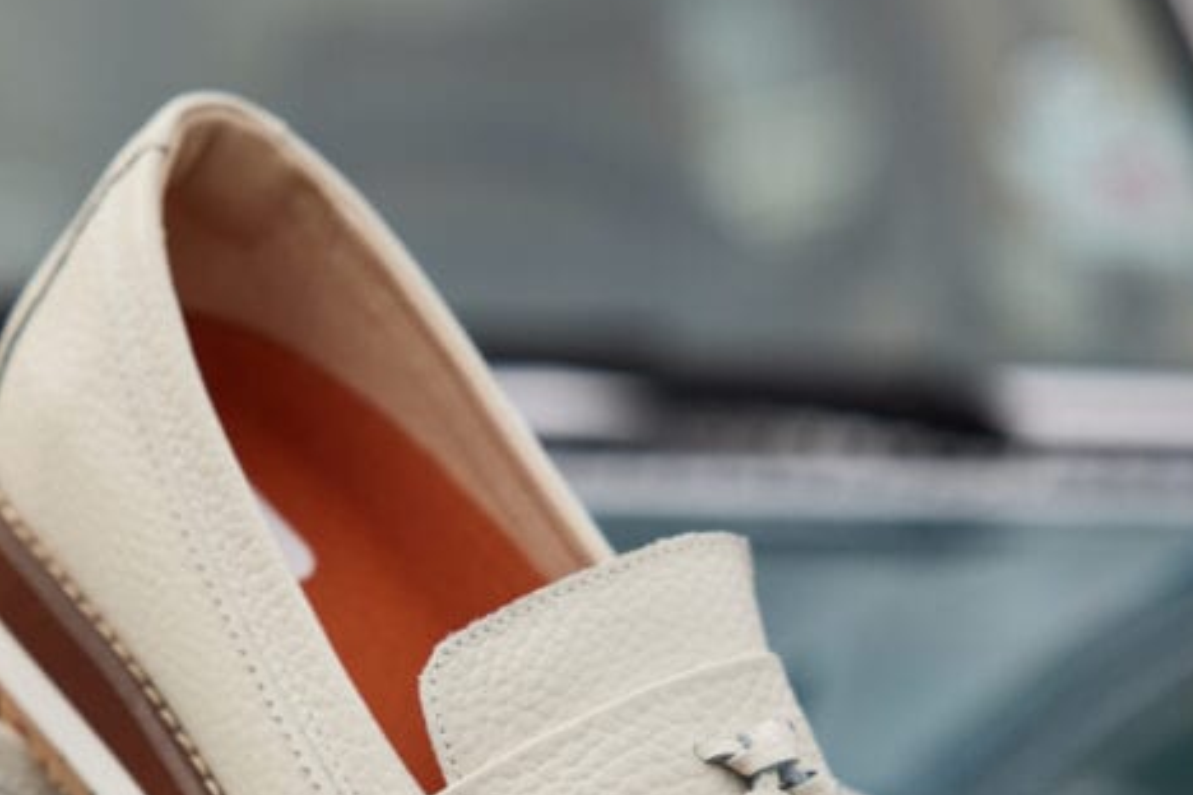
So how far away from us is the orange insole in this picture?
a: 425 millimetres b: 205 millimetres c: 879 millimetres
c
